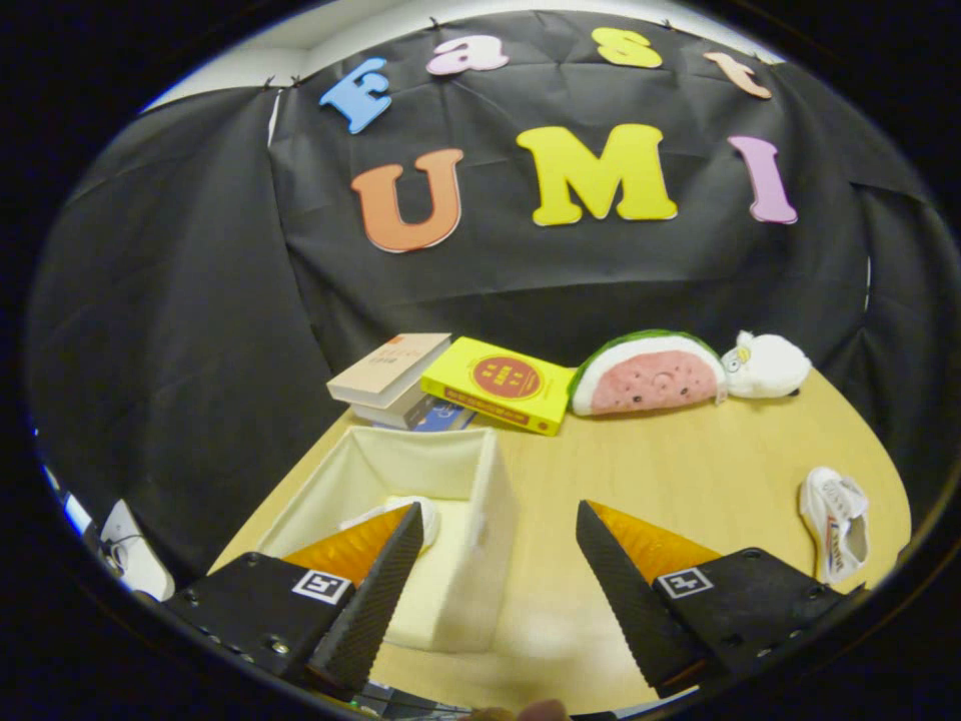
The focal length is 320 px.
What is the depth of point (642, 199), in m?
0.619
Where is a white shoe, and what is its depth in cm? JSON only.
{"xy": [431, 531], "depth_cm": 36.4}
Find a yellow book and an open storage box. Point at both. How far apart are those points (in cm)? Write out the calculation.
Yellow book: at (501, 383), depth ≈ 57.4 cm
Open storage box: at (467, 560), depth ≈ 20.2 cm
Gap across the image ≈ 13.7 cm
Depth gap = 57.4 - 20.2 = 37.2 cm
Total distance = sqrt(gap across the image^2 + depth gap^2) = sqrt(13.7^2 + 37.2^2) = 39.6 cm
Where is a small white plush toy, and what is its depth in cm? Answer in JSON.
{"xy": [769, 365], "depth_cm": 45.4}
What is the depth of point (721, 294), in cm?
68.4
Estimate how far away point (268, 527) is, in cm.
36.0
